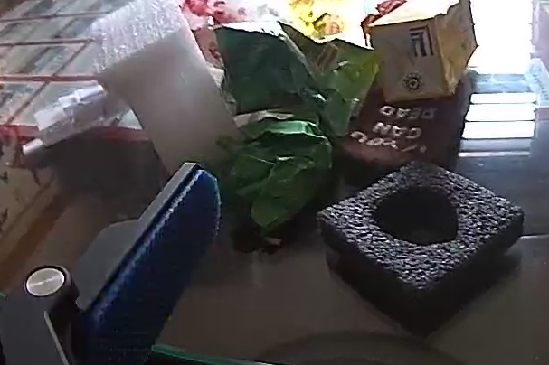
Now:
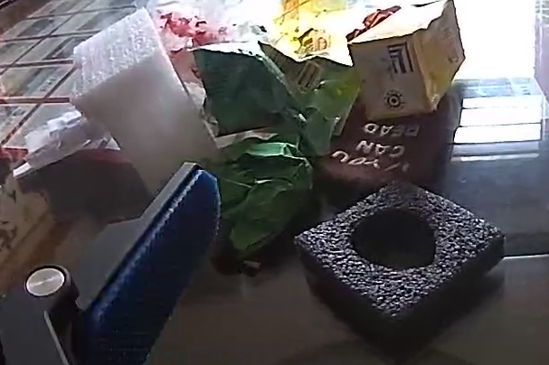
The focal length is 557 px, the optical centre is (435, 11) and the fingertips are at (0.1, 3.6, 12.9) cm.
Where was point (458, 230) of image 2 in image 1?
[480, 208]
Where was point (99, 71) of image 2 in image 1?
[122, 46]
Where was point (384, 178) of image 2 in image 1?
[403, 159]
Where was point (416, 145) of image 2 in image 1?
[432, 128]
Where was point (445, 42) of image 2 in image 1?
[460, 29]
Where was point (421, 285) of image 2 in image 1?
[446, 260]
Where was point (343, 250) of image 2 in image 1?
[366, 226]
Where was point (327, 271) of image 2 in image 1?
[352, 246]
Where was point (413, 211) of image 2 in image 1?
[435, 189]
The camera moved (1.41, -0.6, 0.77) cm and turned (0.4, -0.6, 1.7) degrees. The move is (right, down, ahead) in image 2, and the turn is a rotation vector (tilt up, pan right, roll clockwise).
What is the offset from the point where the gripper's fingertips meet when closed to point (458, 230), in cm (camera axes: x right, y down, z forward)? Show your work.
Same point in image 1: (480, 208)
Lens distortion: noticeable, but triangulation still works here
With the camera's turn undone = (480, 208) rotated by (-0.4, 0.6, -1.7) degrees = (492, 211)
Parallax in x = 492 - 458 = 34 px
Pixels from centre = 492 - 435 = 57 px
Depth = (focal length × move right - pixels from centre × move ahead) / parallax = (557 × 1.41 - 57 × 0.77) / 34 = (785.37 - 43.89) / 34 = 741.48 / 34 = 21.8 cm
Right of the camera ≈ 0.9 cm
Down from the camera ≈ 9.1 cm
Offset = (right, down, depth) - fingertips = (0.9, 9.1, 21.8) - (0.1, 3.6, 12.9) = (0.8, 5.5, 8.9) cm
Would closing now pinch that exact spot? no
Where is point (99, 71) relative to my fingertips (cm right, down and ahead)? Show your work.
Same point in image 1: (122, 46)
Lens distortion: too large to triangulate
Depth ≈ 23.9 cm
Right of the camera ≈ -16.7 cm
Down from the camera ≈ 3.0 cm
Offset = (right, down, depth) - fingertips = (-16.7, 3.0, 23.9) - (0.1, 3.6, 12.9) = (-16.8, -0.6, 11.0) cm
Would closing now pinch that exact spot? no
